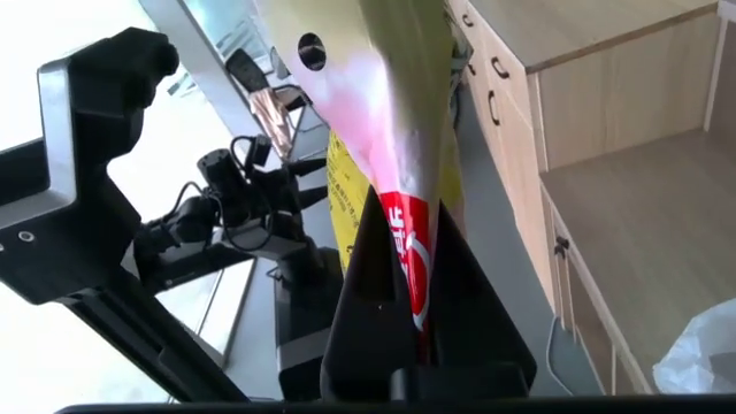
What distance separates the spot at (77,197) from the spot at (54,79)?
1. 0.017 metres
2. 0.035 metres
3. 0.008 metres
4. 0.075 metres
4

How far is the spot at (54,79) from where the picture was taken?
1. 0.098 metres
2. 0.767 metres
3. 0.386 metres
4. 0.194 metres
4

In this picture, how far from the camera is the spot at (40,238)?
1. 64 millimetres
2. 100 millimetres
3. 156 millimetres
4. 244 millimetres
4

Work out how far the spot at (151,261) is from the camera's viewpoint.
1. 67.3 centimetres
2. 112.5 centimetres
1

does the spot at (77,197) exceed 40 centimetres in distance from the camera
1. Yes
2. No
2

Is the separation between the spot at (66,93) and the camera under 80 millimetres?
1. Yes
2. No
2

